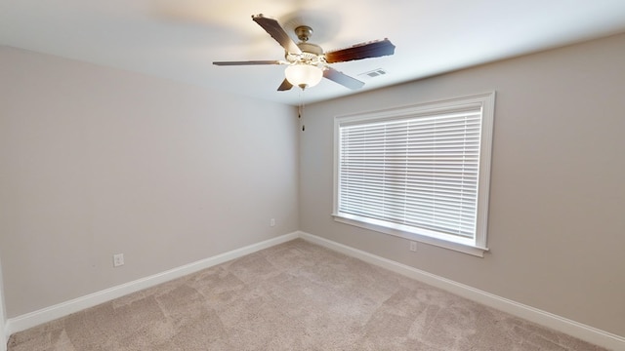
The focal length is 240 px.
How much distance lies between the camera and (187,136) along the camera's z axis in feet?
9.48

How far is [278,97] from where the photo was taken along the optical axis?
351 cm

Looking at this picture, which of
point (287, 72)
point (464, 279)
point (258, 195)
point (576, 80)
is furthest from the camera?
point (258, 195)

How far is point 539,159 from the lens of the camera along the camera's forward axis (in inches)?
80.7

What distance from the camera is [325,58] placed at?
5.11 ft

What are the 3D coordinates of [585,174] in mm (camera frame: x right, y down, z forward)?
(2098, -11, 1870)

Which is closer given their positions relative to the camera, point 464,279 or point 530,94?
point 530,94

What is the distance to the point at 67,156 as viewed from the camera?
2186 millimetres

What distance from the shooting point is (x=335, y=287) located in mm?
2686

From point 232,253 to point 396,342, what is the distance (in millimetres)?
2319

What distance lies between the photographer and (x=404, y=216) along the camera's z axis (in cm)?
298

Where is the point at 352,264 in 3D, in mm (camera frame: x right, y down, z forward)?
(522, 1179, 3211)

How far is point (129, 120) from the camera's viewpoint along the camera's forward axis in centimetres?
249

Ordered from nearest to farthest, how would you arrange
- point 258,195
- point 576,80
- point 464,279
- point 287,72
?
point 287,72 → point 576,80 → point 464,279 → point 258,195

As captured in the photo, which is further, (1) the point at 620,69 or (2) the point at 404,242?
(2) the point at 404,242

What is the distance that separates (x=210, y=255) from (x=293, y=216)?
1.45 meters

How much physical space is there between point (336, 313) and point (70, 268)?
2.48 meters

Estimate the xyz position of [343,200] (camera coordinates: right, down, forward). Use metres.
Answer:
(0.46, 0.37, 3.66)

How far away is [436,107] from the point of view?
2.60 metres

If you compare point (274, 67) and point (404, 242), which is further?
point (404, 242)

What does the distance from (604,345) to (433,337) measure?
1248 millimetres

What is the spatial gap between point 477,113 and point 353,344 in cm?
236

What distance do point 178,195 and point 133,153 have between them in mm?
639
